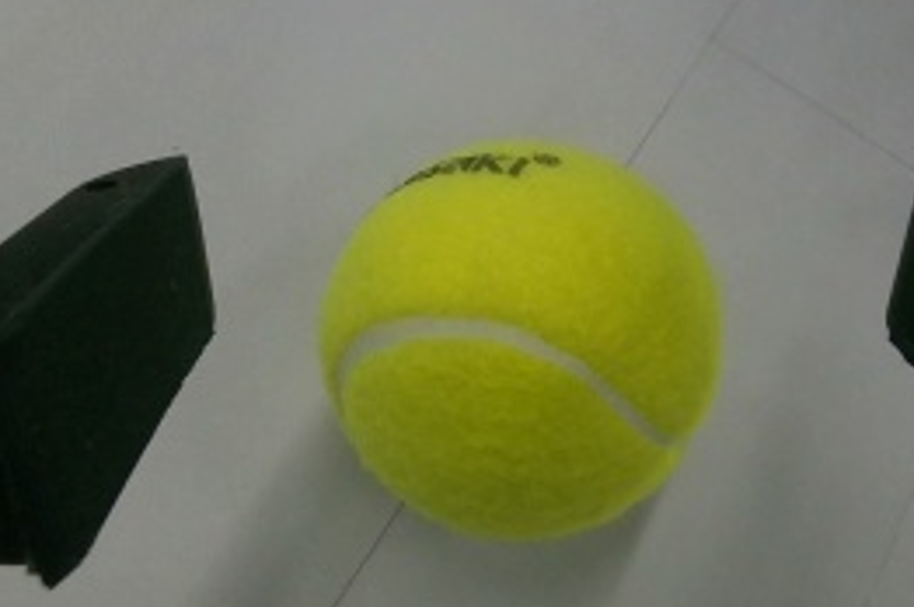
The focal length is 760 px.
| the tennis ball distance from viewpoint | 101 mm. |
| the tennis ball span across | 61 mm. |
